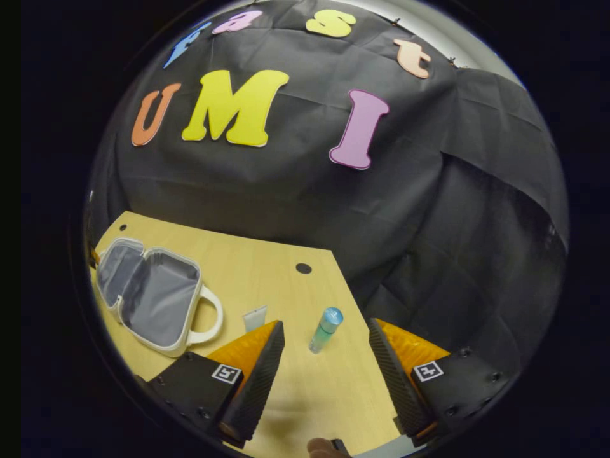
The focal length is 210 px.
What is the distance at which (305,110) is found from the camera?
614mm

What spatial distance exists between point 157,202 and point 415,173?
1050mm

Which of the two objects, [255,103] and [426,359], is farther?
[255,103]

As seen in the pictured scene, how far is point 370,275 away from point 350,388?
2.404ft

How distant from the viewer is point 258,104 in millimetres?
583

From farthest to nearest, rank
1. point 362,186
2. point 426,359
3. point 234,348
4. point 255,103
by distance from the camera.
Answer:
point 362,186 > point 255,103 > point 234,348 > point 426,359

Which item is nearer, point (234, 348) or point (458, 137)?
point (234, 348)

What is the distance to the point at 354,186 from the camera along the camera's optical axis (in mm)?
764

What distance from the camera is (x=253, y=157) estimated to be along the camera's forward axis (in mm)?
660

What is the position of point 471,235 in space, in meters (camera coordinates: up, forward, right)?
(-0.012, 0.663, 0.681)

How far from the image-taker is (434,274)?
0.79 metres

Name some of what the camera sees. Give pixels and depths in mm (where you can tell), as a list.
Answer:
- small pale tube [255, 317]
- blue-capped bottle [325, 329]: 333 mm

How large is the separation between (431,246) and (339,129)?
688 mm

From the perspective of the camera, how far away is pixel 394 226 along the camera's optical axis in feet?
2.87

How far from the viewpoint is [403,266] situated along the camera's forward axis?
0.94m

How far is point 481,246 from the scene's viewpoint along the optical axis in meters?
0.61

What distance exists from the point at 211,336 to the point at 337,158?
0.71m

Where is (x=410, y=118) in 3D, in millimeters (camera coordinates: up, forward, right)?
(528, 664, 411)
